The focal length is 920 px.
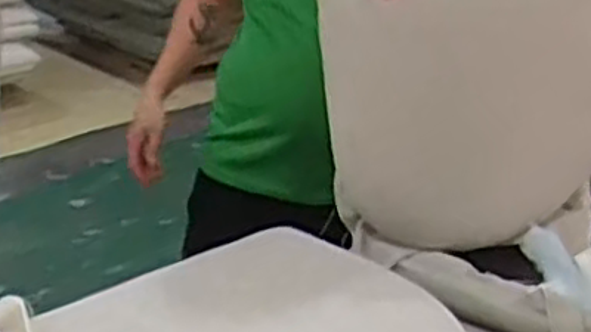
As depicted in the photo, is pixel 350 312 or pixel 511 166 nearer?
pixel 350 312

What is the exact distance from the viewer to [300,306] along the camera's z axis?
1093 mm

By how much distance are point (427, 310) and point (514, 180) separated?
44.2 centimetres

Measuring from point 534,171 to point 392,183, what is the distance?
0.235 meters

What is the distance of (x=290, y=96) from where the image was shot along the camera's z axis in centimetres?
156.0

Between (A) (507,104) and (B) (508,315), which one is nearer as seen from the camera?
(B) (508,315)

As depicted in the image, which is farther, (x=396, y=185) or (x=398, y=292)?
(x=396, y=185)

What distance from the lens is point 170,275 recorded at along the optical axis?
112.0cm

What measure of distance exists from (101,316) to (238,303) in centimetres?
15.4

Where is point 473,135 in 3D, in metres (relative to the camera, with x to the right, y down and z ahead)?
(0.290, -0.051, 1.488)

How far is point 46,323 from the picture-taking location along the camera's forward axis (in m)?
1.038

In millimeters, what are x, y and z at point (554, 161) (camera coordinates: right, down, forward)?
(424, -8, 1478)

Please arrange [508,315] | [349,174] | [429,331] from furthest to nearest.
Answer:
[349,174] > [508,315] > [429,331]

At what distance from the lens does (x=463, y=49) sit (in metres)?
1.447

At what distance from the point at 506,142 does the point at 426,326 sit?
47.0cm

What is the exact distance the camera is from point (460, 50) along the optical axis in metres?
1.447

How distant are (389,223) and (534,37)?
1.252 ft

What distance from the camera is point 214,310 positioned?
3.531ft

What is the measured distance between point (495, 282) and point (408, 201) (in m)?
0.233

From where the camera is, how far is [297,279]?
1.140 meters

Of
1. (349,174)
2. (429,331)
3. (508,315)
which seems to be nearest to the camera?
(429,331)

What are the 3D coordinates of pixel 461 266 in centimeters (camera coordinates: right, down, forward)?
(25.3, 15.3, 138.6)

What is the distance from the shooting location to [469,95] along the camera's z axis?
1470 mm
